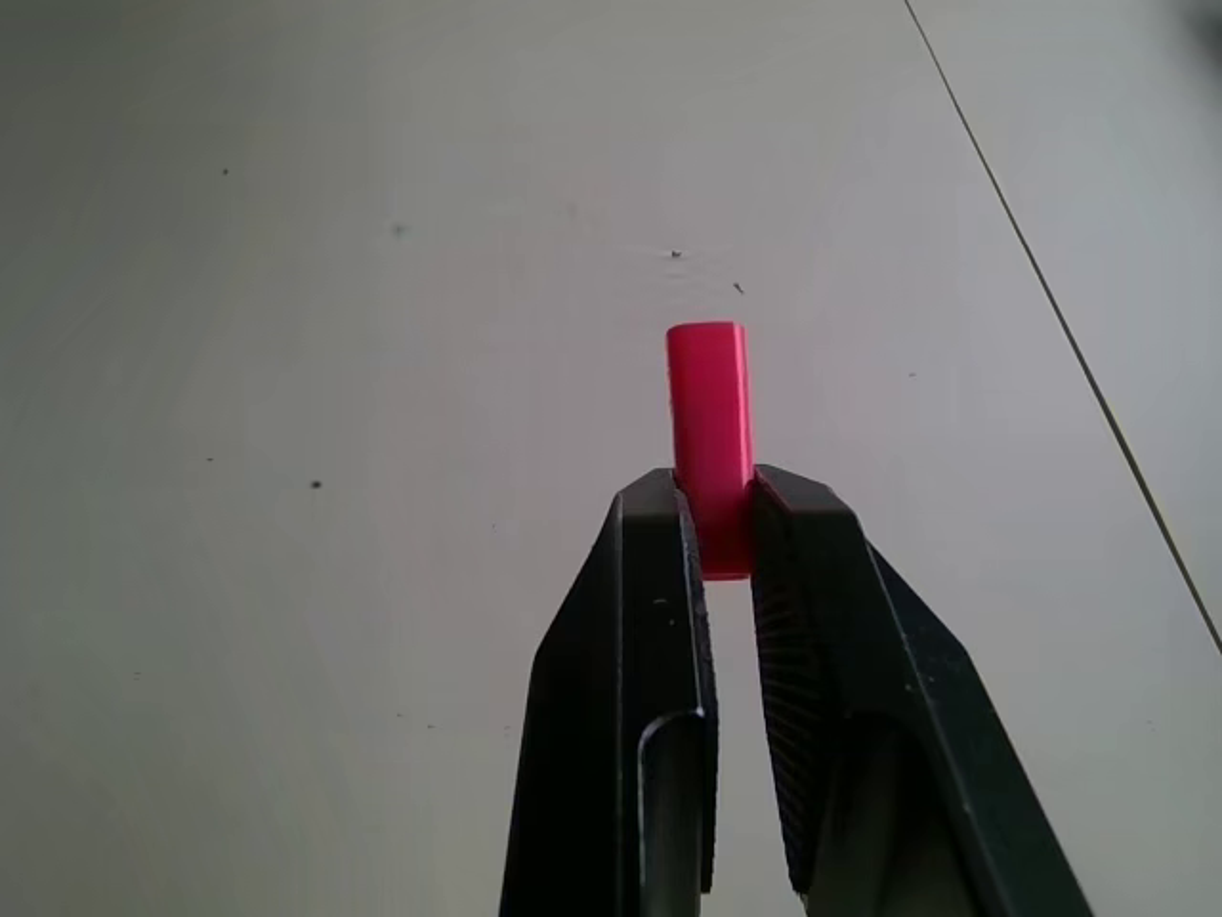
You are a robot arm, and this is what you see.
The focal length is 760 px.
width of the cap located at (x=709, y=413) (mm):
10
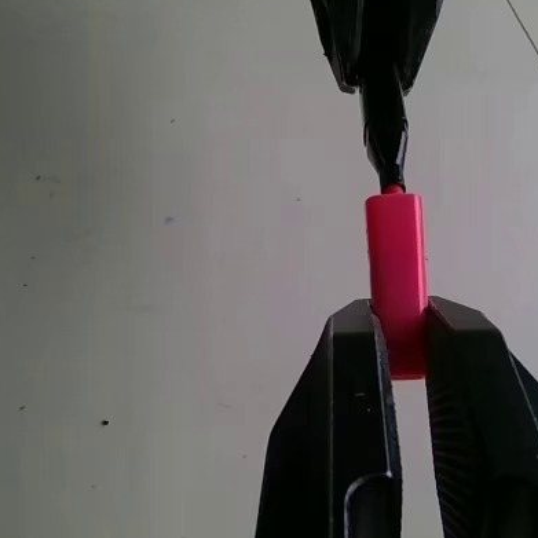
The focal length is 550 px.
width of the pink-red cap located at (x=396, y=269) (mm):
10
